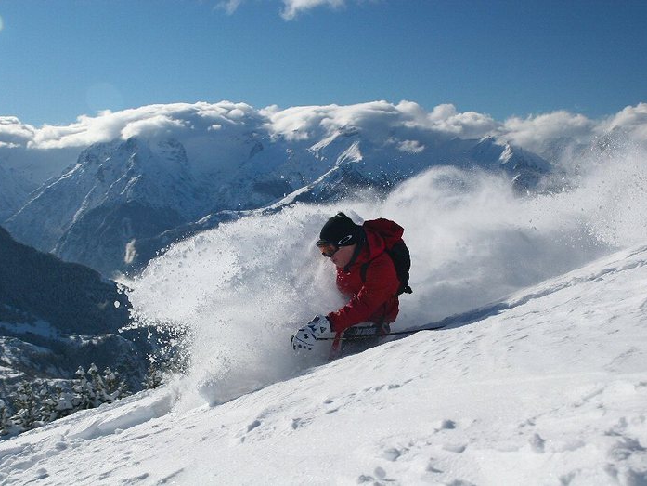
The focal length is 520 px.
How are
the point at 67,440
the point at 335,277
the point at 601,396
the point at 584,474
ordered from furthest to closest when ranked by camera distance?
1. the point at 335,277
2. the point at 67,440
3. the point at 601,396
4. the point at 584,474

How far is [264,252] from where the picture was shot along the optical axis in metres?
9.40

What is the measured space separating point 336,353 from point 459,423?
5.07 meters

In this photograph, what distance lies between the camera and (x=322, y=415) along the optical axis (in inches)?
178

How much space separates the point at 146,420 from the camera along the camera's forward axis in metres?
7.66

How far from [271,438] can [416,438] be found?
156 centimetres

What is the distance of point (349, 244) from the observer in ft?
25.7

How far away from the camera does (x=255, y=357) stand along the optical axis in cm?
817

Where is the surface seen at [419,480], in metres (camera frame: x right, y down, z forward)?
(0.51, 1.26, 2.75)

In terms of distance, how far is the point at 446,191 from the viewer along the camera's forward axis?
1624cm

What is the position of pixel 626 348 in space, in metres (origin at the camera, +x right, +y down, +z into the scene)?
(2.11, 0.73, 3.62)

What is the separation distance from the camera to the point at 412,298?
10407mm

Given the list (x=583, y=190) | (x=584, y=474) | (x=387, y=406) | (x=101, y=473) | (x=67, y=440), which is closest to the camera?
(x=584, y=474)

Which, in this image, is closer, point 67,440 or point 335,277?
point 67,440

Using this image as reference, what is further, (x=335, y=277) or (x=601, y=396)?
(x=335, y=277)

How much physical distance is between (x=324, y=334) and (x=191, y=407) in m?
2.33

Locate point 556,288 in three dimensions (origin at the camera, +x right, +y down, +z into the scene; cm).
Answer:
(367, 72, 817)

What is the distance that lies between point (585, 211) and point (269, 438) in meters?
10.5

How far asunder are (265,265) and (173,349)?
2.19 m

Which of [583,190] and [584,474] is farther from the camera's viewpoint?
[583,190]

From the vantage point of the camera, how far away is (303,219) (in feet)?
33.6

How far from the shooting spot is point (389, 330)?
8810mm

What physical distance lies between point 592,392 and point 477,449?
2.69 feet
